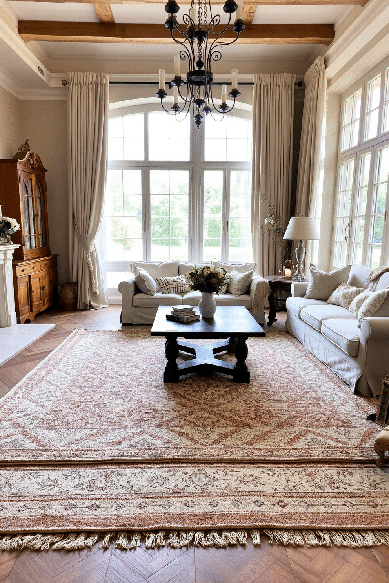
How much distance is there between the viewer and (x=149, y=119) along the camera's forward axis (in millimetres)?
6469

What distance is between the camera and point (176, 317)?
3.58 m

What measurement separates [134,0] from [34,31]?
1566 mm

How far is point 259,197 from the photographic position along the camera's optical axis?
614 cm

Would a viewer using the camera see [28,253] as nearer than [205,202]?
Yes

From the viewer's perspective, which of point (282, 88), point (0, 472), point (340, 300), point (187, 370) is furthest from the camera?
point (282, 88)

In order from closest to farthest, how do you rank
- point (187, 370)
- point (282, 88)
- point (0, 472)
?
1. point (0, 472)
2. point (187, 370)
3. point (282, 88)

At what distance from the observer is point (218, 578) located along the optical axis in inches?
57.7

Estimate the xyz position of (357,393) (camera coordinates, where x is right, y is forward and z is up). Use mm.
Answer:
(1336, 3123, -838)

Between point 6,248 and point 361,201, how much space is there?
4421 mm

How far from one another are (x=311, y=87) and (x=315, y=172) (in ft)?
4.15

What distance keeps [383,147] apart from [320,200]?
5.67 feet

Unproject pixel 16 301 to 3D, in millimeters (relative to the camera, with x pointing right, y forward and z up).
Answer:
(-2327, 4973, -125)

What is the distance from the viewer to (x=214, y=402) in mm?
2934

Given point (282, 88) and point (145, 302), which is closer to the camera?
point (145, 302)

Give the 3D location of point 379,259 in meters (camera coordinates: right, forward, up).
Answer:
(2.07, 4.25, 0.36)

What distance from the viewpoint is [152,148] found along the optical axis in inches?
256

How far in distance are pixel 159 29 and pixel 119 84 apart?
1.23 meters

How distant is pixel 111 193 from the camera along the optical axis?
21.6 feet

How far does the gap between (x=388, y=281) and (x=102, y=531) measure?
310 cm

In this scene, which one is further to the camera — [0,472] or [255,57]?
[255,57]

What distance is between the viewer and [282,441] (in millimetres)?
2387

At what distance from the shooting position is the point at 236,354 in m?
3.39
